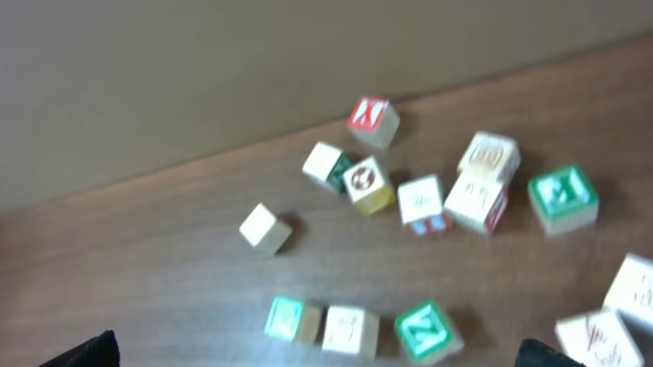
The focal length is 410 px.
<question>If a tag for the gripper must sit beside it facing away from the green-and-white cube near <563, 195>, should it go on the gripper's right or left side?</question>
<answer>Left</answer>
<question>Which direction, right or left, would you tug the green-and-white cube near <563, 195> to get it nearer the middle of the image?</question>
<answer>Left</answer>
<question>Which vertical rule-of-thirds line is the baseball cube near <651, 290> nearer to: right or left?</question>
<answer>Right</answer>
